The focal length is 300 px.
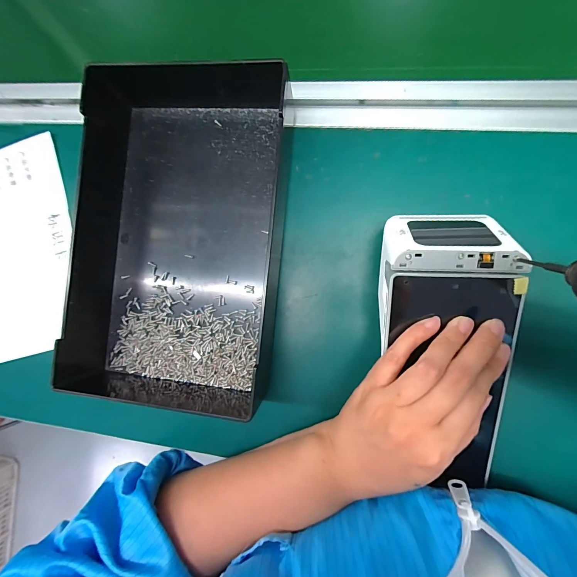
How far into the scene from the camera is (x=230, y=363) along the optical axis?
0.26 meters

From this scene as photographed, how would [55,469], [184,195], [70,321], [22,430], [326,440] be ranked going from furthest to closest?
1. [55,469]
2. [22,430]
3. [184,195]
4. [70,321]
5. [326,440]

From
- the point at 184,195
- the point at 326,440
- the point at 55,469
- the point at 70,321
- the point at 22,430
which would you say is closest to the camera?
the point at 326,440

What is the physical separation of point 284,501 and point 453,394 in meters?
0.14

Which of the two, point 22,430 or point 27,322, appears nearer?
point 27,322

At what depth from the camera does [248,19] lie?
1464 millimetres

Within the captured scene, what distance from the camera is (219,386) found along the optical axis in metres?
0.26

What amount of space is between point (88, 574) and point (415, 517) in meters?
0.21

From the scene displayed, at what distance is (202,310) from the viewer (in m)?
0.27

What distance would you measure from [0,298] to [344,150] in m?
0.47

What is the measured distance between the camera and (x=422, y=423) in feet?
0.56

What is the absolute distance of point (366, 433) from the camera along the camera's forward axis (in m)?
0.19

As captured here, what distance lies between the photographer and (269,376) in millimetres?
255

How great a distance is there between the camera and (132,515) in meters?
0.21

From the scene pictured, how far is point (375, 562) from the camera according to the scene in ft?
0.54

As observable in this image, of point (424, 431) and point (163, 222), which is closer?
point (424, 431)

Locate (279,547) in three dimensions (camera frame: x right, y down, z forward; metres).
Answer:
(-0.006, 0.168, 0.195)

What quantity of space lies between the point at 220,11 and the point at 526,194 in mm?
1695

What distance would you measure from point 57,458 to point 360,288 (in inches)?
60.55

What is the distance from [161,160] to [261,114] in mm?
101

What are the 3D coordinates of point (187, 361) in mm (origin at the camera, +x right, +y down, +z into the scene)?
(-89, 65, 265)

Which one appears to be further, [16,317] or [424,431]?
[16,317]

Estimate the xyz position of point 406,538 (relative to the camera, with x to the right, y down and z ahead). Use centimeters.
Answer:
(6.8, 14.4, 17.3)
